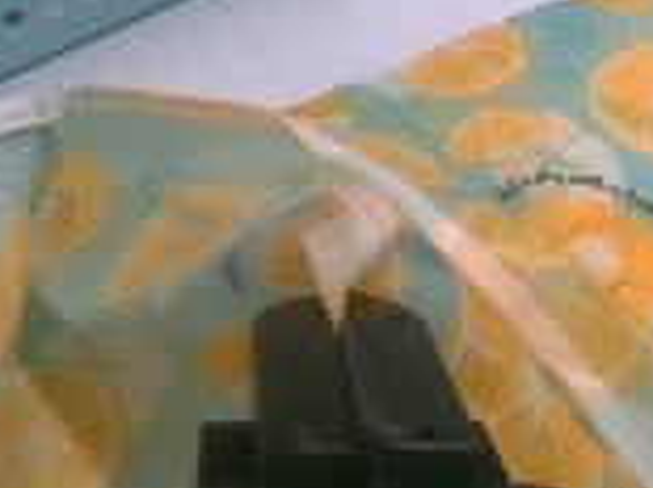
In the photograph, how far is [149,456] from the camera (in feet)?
0.712

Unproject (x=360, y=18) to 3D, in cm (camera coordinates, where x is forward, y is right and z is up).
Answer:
(34.9, 1.1, 8.3)

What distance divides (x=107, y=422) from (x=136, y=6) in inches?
7.13

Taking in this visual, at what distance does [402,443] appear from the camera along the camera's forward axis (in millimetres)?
79

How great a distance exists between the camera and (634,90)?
0.309 metres

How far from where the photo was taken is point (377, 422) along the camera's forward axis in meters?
0.083

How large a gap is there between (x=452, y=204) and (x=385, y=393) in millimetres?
191

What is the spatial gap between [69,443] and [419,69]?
0.171 meters

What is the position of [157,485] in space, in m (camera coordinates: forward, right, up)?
(0.216, -0.041, -0.059)

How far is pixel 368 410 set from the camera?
0.086 metres

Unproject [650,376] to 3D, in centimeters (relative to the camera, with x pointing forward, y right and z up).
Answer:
(22.1, 7.6, -3.2)

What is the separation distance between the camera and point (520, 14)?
33.5 cm

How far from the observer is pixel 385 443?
0.079 meters

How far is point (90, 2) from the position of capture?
12.93 inches

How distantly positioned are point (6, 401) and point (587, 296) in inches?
5.97

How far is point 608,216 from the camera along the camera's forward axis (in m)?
0.272
